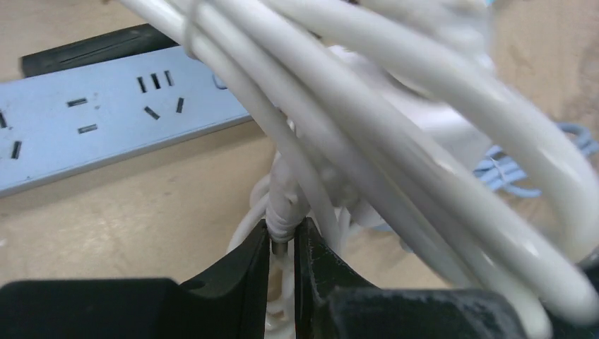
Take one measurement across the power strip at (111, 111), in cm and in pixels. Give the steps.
Real size ≈ 5.0 cm
Opposite edges: (97, 63), (125, 157)
Size in pixels = √((125 − 97)² + (157 − 63)²) = 98 px
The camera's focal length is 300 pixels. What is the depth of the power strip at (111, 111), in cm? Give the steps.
Depth = focal length × real size / size in pixels = 300 × 5.0 / 98 = 15.3 cm
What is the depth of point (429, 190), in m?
0.075
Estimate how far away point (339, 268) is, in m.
0.090
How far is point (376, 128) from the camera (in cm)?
7.3
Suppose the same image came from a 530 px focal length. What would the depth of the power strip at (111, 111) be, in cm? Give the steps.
Depth = focal length × real size / size in pixels = 530 × 5.0 / 98 = 27.0 cm
